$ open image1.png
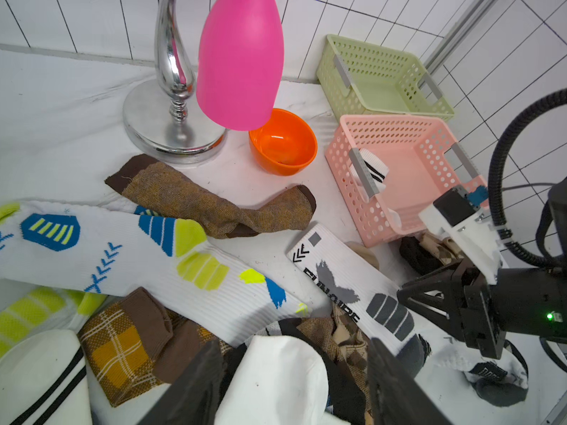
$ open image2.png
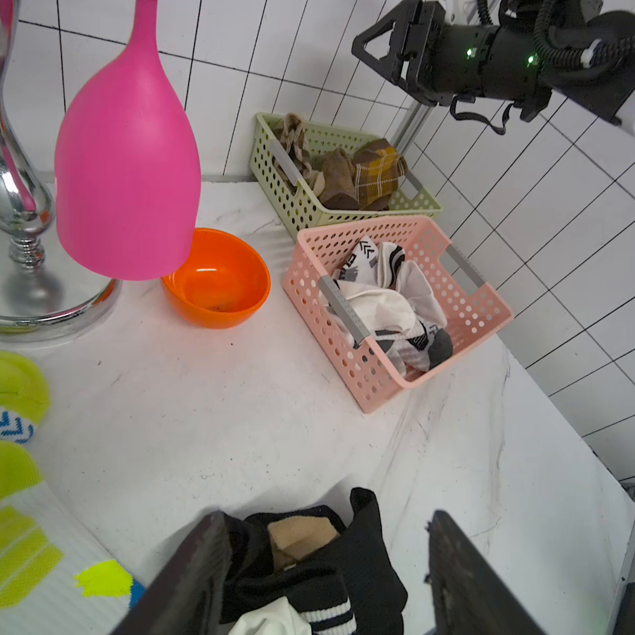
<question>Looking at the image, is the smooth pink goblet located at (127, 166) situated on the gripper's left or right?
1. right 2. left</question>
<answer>2. left</answer>
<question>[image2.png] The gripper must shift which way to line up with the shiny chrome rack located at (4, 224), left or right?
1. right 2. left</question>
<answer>2. left</answer>
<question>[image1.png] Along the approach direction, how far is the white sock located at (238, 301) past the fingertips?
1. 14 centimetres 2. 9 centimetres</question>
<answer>1. 14 centimetres</answer>
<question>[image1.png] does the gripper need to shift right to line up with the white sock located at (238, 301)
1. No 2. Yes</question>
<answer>1. No</answer>
